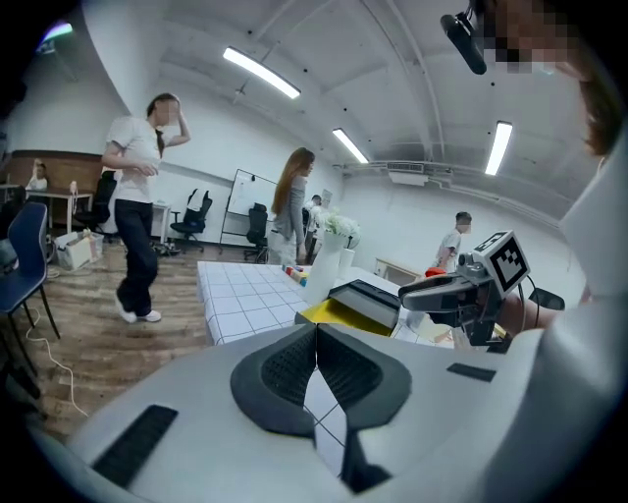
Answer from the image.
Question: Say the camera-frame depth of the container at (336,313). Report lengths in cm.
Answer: 42.9 cm.

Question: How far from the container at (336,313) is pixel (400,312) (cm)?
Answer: 33.6 cm.

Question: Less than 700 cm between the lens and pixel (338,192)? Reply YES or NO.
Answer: YES.

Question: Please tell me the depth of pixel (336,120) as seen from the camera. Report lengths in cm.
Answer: 260.7 cm.

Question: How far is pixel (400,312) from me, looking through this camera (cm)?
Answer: 55.6 cm.

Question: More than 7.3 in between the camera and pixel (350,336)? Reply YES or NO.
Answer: NO.

